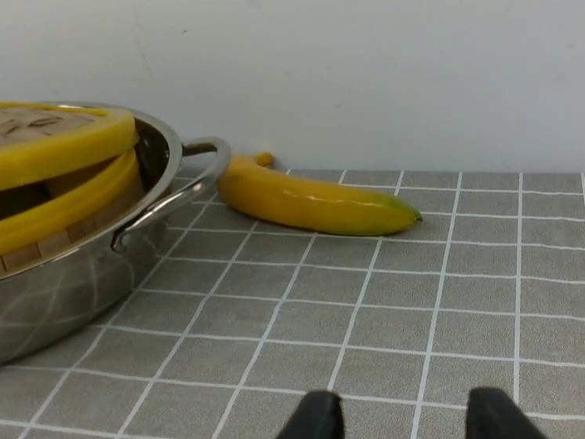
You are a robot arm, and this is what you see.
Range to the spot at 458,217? About 517 mm.
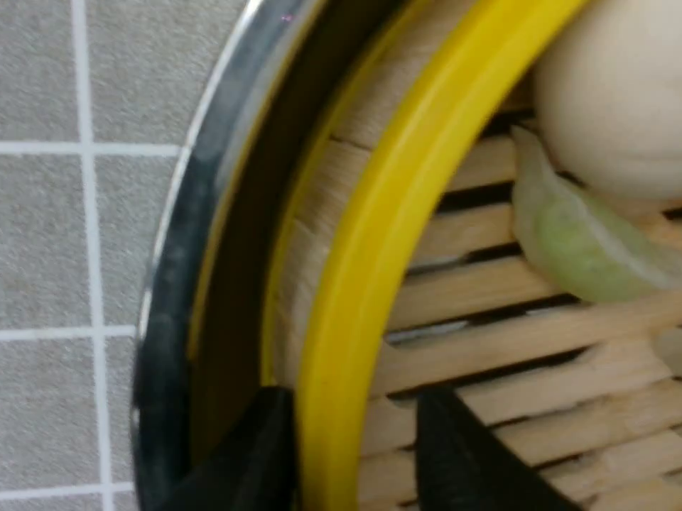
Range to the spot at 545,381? About 154 mm.
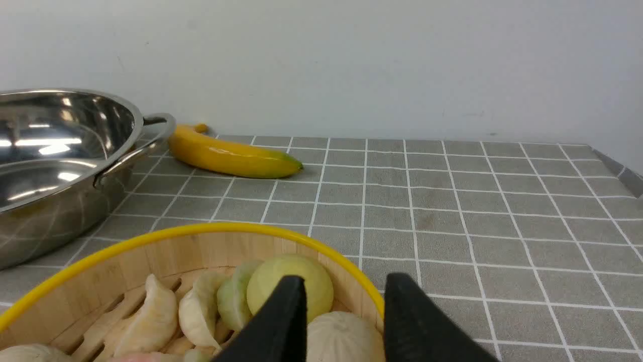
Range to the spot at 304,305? About 103 mm.
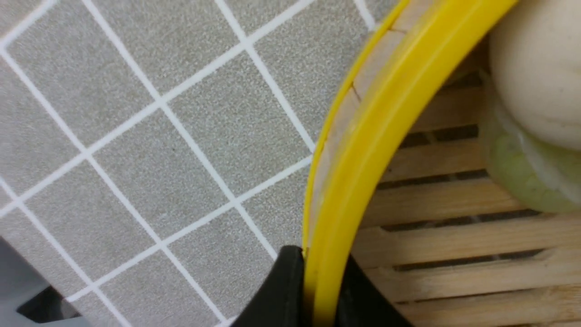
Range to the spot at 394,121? About 65 mm.
